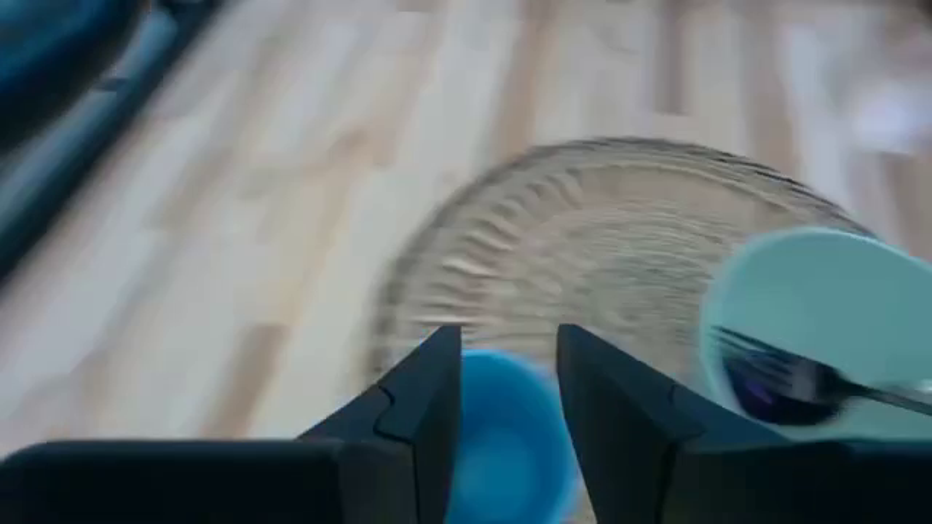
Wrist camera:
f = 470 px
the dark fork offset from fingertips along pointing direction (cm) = 12
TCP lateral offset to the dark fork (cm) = 16 right
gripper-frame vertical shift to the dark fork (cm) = 9 down
